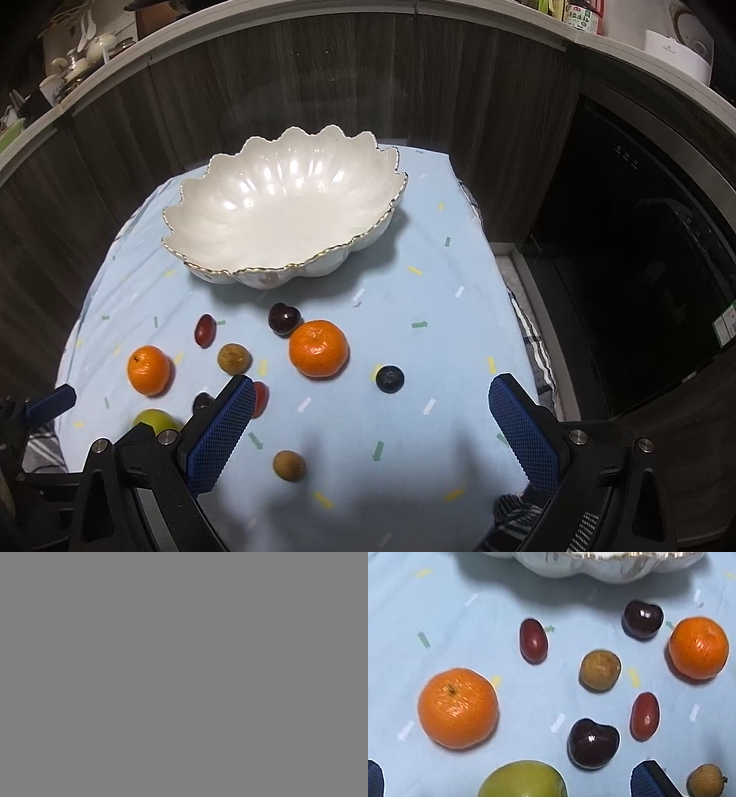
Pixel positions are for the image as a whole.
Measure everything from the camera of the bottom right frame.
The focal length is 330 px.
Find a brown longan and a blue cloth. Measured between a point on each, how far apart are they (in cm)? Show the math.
Brown longan: pixel (599, 671), depth ≈ 19.8 cm
Blue cloth: pixel (383, 608), depth ≈ 25.3 cm
Difference across the image ≈ 16.7 cm
Depth difference = 25.3 − 19.8 = 5.5 cm
Total distance = √(difference across the image² + depth difference²) = √(16.7² + 5.5²) = 17.6 cm
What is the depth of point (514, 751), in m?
0.196
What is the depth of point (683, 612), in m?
0.242
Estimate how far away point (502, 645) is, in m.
0.234
